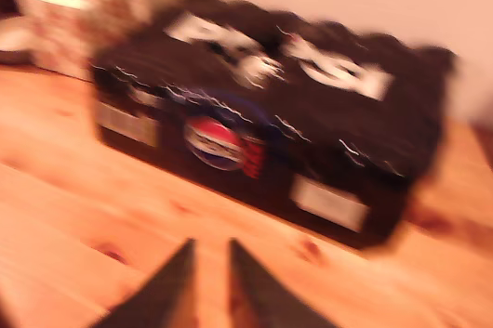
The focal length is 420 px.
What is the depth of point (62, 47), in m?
0.633
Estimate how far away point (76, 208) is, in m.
0.476
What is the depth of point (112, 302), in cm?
39.5
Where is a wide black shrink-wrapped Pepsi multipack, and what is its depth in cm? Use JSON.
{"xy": [299, 118], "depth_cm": 40.7}
